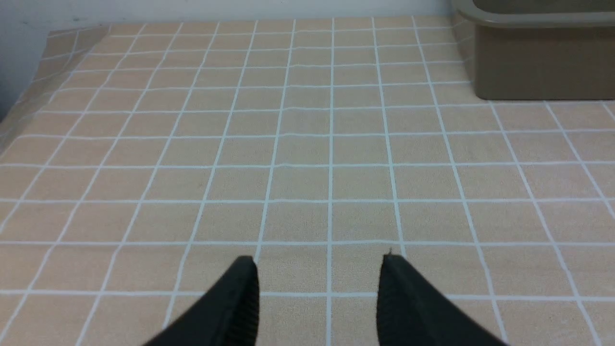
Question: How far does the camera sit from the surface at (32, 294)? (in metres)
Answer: 0.265 metres

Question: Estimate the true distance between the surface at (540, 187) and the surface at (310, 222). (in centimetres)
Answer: 17.0 centimetres

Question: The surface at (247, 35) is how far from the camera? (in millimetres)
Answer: 503 millimetres

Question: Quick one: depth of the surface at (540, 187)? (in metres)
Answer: 0.316 metres

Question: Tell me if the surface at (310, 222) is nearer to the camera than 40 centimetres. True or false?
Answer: true

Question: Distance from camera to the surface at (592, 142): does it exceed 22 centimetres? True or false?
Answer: true

